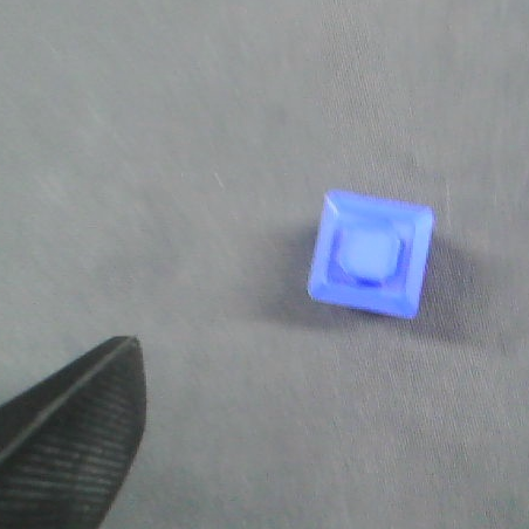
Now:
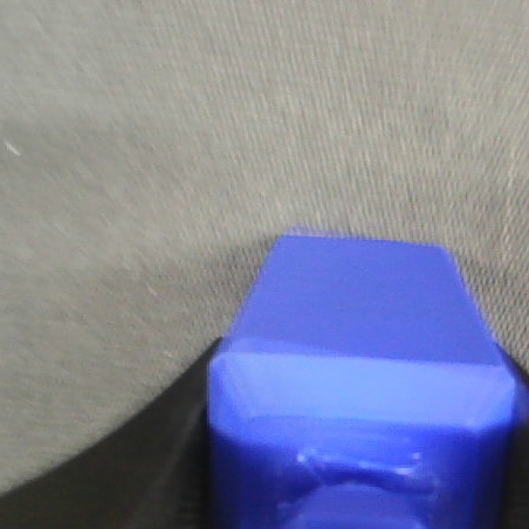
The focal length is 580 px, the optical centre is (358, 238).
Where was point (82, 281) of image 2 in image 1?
[236, 245]
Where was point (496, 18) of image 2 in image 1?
[436, 122]
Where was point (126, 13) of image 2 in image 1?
[273, 122]
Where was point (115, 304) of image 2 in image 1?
[250, 257]
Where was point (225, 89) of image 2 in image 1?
[314, 153]
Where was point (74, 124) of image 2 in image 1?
[243, 169]
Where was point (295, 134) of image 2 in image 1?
[345, 172]
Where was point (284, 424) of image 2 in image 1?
[345, 215]
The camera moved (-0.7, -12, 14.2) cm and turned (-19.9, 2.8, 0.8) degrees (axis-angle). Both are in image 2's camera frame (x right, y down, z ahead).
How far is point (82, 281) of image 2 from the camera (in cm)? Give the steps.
In image 1: (236, 245)
Lens distortion: small
Without the rotation = (236, 245) rotated by (19.9, -2.8, -0.8) degrees = (196, 37)
Shift in y = 37 − 281 = -244 px
Pixels from centre = 37 − 238 = -201 px
Depth = (focal length × move down − pixels from centre × move ahead) / shift = (580 × (-12) − (-201) × 14.2) / (-244) = (-6960 − (-2854.2)) / (-244) = -4105.8 / (-244) = 16.8 cm
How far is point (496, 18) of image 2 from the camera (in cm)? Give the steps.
In image 1: (436, 122)
Lens distortion: small
Without the rotation = (436, 122) rotated by (19.9, -2.8, -0.8) degrees = (413, -113)
Shift in y = -113 − 18 = -131 px
Pixels from centre = -113 − 238 = -351 px
Depth = (focal length × move down − pixels from centre × move ahead) / shift = (580 × (-12) − (-351) × 14.2) / (-131) = (-6960 − (-4984.2)) / (-131) = -1975.8 / (-131) = 15.1 cm
